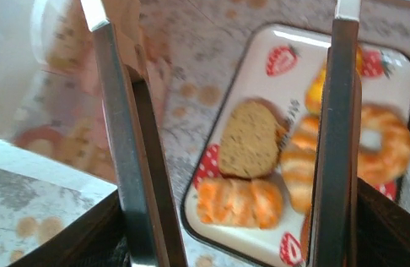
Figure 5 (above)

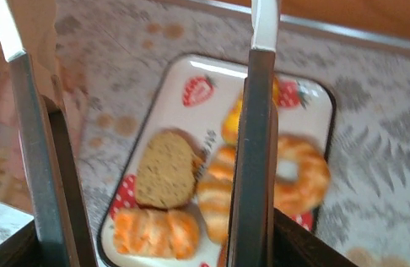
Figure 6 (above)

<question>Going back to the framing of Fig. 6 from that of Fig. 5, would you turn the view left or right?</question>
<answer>right</answer>
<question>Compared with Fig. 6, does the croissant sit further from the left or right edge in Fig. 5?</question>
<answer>left</answer>
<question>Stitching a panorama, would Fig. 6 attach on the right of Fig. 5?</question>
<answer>yes</answer>
